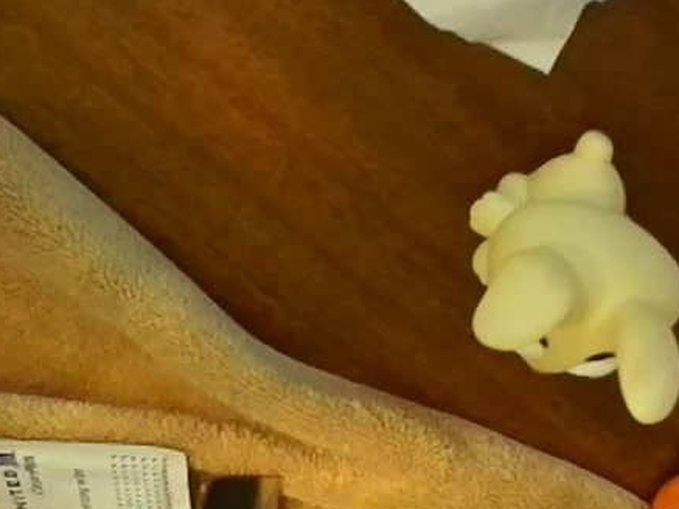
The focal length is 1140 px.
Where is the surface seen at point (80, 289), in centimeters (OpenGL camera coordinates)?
(-9.3, -1.3, -41.3)

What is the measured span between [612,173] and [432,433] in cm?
11.5

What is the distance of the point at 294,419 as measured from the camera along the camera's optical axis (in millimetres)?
411

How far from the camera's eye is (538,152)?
15.79 inches

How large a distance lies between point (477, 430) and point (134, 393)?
0.433 feet

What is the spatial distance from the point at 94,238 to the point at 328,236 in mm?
83

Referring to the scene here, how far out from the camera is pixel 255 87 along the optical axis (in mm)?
399

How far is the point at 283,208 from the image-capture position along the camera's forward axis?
0.41 metres

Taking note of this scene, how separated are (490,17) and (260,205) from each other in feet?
0.34

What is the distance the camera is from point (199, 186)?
1.356ft

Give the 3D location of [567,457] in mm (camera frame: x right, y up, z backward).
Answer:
(90, -80, -442)

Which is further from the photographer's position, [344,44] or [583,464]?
[583,464]

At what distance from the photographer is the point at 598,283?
0.32 m

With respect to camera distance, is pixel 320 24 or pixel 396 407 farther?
pixel 396 407

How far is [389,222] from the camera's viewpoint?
413 mm

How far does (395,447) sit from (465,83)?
0.13 metres

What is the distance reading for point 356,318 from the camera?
42.6 cm

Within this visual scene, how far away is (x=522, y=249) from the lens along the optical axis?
0.32 meters

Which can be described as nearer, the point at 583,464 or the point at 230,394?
the point at 230,394

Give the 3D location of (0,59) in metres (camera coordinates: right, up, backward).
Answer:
(-0.116, 0.066, -0.403)

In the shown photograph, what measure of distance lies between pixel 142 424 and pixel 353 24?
0.530ft
